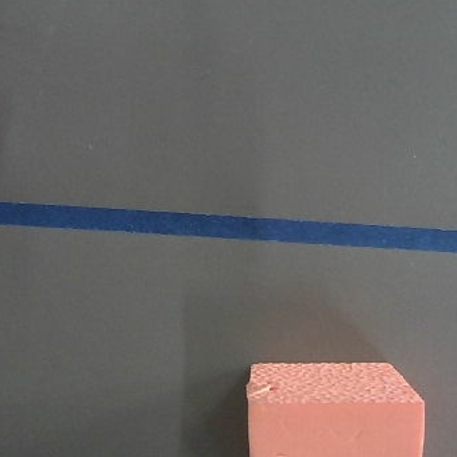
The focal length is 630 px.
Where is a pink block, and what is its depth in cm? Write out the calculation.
Position in the image: (334, 428)
Edges: (250, 448), (421, 448)
Size in pixels = 421 - 250 = 171 px
Actual size: about 5.6 cm
Depth = focal length * actual size / size in pixels = 630 * 5.6 / 171 = 20.6 cm
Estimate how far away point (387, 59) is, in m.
0.269
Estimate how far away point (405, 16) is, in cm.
26.9
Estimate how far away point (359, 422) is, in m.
0.206
